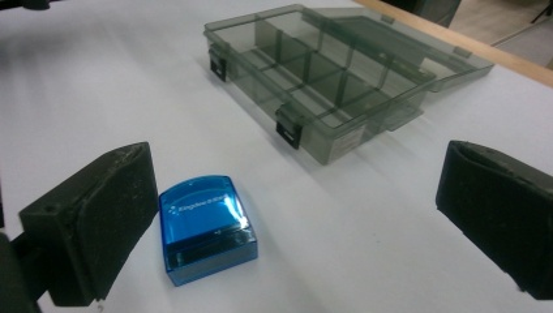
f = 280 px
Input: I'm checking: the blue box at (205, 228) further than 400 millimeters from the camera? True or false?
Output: false
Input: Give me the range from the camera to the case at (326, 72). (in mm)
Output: 268
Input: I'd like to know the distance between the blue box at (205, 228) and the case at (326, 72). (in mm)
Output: 184
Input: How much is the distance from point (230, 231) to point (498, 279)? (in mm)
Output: 161
